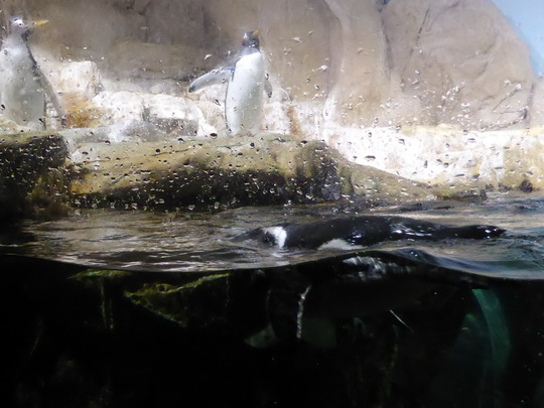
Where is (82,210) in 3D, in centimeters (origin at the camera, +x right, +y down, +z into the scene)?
(-129, 4, 374)

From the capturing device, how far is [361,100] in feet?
19.4

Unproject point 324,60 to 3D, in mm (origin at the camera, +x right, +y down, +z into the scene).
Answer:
(771, -2120, 8266)

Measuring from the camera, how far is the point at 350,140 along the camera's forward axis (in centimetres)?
531

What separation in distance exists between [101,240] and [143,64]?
3952mm

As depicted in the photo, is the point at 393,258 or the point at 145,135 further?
the point at 145,135

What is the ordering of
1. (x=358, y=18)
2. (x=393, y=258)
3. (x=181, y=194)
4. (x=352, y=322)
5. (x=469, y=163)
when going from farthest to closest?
(x=358, y=18), (x=469, y=163), (x=181, y=194), (x=352, y=322), (x=393, y=258)

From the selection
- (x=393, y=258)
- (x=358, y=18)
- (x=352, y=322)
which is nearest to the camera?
(x=393, y=258)

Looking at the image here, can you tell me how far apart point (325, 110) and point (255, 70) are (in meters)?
1.28

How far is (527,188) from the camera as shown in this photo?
241 inches

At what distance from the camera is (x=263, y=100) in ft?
23.6

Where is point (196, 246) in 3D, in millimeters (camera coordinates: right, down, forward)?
(-388, 215, 2850)

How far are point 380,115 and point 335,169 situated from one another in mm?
1595

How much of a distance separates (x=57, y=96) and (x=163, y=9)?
266 cm

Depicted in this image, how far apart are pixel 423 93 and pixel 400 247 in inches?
286

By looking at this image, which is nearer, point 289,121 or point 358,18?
point 289,121

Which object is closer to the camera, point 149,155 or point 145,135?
point 149,155

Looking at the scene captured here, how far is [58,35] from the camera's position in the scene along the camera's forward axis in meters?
7.07

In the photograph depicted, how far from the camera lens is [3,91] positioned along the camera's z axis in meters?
7.11

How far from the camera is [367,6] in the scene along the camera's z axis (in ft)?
23.0

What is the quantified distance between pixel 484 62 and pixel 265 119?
3.15 m

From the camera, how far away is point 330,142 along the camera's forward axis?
5.06 m

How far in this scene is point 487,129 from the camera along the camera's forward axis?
715 cm
